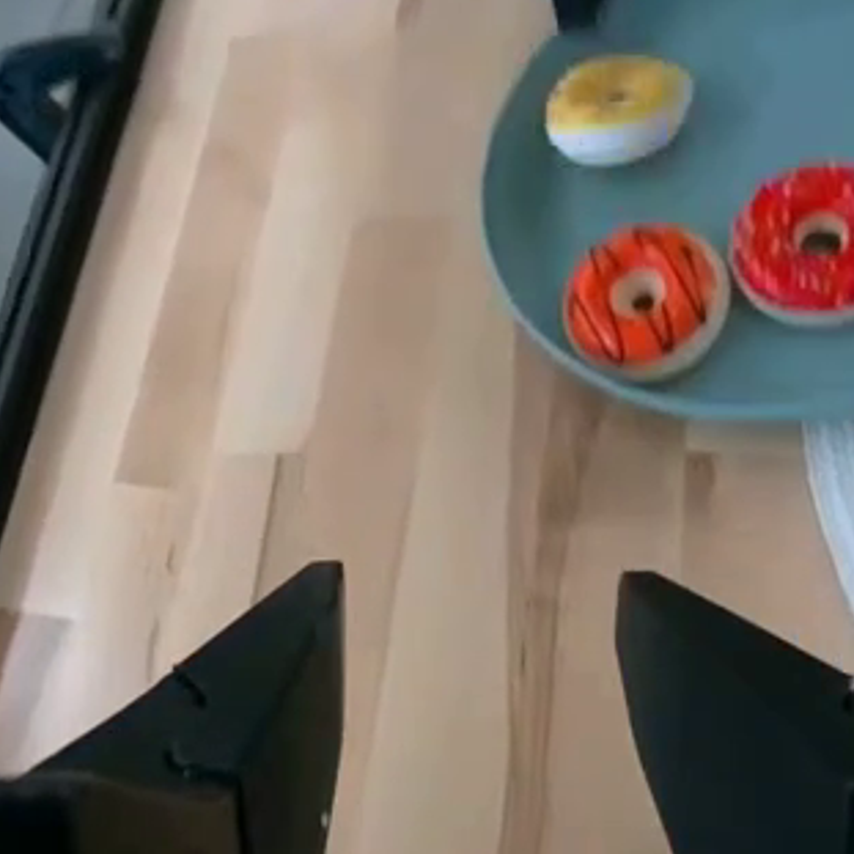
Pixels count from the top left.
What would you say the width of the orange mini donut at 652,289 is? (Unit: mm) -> 48
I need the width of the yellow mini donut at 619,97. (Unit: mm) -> 45
